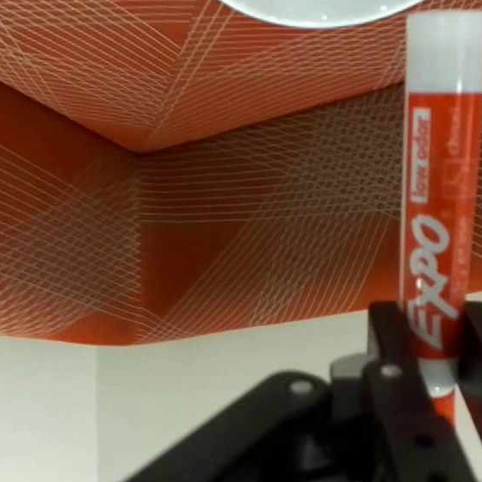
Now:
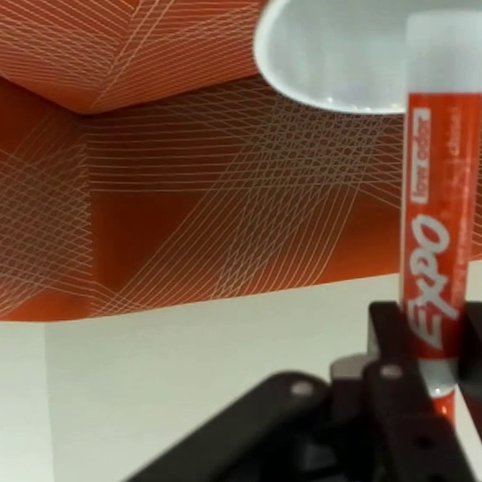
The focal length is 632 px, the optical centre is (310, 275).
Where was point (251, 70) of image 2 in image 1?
[291, 106]
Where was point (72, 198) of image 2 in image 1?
[125, 228]
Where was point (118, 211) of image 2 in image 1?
[166, 240]
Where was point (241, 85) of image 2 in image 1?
[282, 122]
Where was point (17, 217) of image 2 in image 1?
[73, 242]
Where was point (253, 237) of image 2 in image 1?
[291, 263]
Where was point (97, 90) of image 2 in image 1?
[150, 128]
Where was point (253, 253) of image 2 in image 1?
[291, 279]
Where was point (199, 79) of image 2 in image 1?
[242, 116]
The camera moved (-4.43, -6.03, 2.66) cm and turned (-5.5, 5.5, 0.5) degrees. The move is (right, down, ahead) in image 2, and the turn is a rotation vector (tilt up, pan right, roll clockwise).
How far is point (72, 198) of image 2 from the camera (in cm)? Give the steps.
In image 1: (125, 228)
Lens distortion: small
Corrected for the turn = (125, 228) rotated by (5.5, -5.5, -0.5) degrees = (54, 166)
Parallax in y = 166 - 198 = -32 px
Pixels from centre = 166 - 275 = -109 px
Depth = (focal length · move down - pixels from centre · move ahead) / parallax = (632 · (-6.03) - (-109) · 2.66) / (-32) = (-3810.96 - (-289.94)) / (-32) = -3521.02 / (-32) = 110.0 cm
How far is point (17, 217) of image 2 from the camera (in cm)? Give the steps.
In image 1: (73, 242)
Lens distortion: small
Corrected for the turn = (73, 242) rotated by (5.5, -5.5, -0.5) degrees = (-2, 180)
Parallax in y = 180 - 217 = -37 px
Pixels from centre = 180 - 275 = -95 px
Depth = (focal length · move down - pixels from centre · move ahead) / parallax = (632 · (-6.03) - (-95) · 2.66) / (-37) = (-3810.96 - (-252.7)) / (-37) = -3558.26 / (-37) = 96.2 cm
